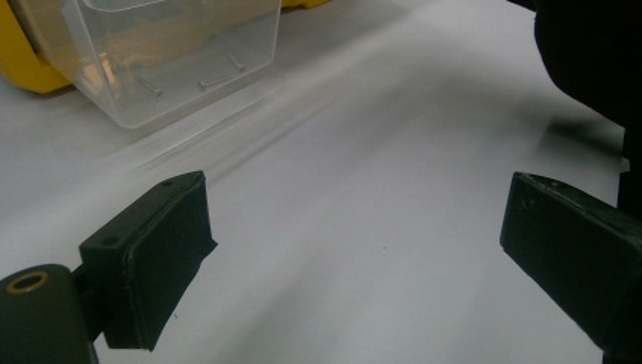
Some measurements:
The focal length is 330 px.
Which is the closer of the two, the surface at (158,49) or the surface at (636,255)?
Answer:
surface at (636,255)
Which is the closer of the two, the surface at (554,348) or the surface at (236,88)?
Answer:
surface at (554,348)
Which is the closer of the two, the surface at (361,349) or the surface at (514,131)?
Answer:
surface at (361,349)
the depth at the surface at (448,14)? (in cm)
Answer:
41.1
